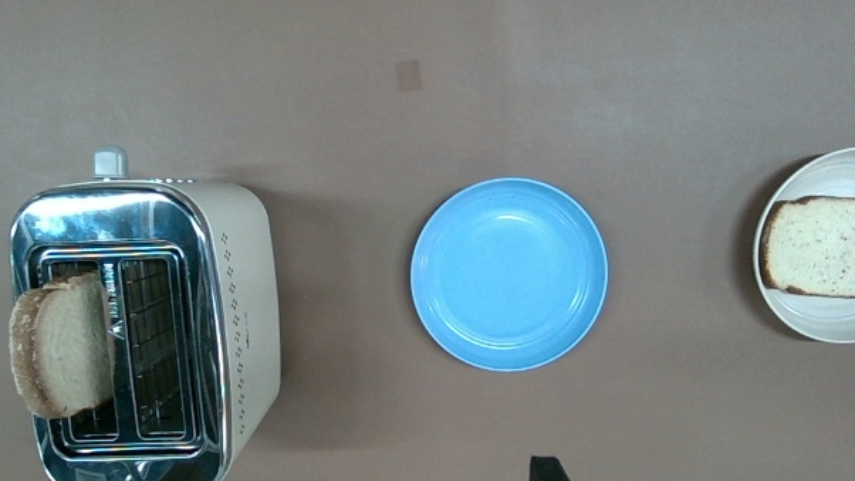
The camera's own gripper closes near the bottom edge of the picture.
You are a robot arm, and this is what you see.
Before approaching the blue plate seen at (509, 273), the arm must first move 118 mm right and 14 mm up.
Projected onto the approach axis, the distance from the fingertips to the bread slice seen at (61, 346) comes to 218 mm.
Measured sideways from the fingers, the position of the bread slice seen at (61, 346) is 231 mm left.
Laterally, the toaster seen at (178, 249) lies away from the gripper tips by 154 mm left.
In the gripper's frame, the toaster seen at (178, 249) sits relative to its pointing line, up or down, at 51 mm up.
